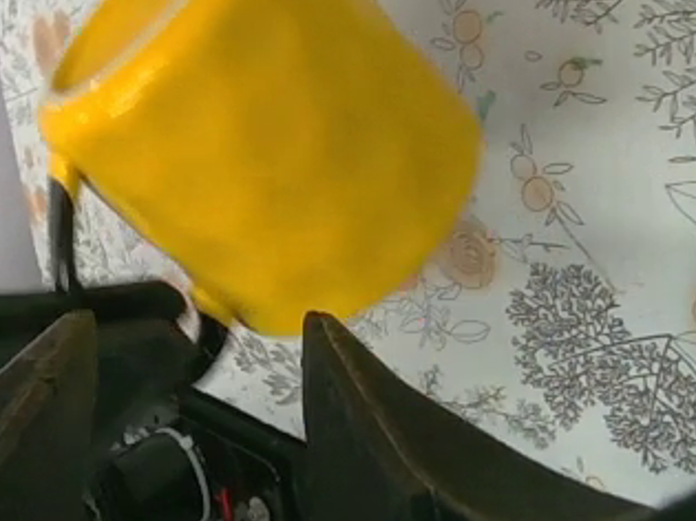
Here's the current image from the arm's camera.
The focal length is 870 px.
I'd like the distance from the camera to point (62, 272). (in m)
About 0.222 metres

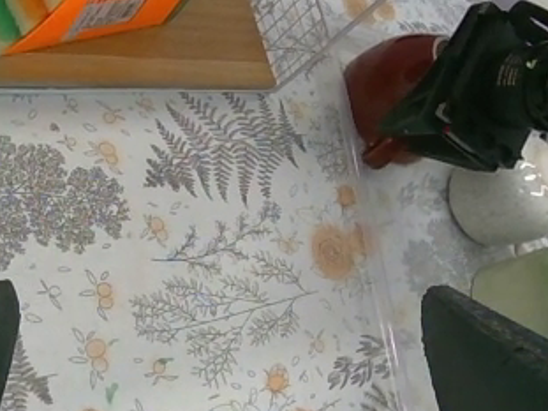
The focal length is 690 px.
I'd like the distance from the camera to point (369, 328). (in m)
About 0.540 metres

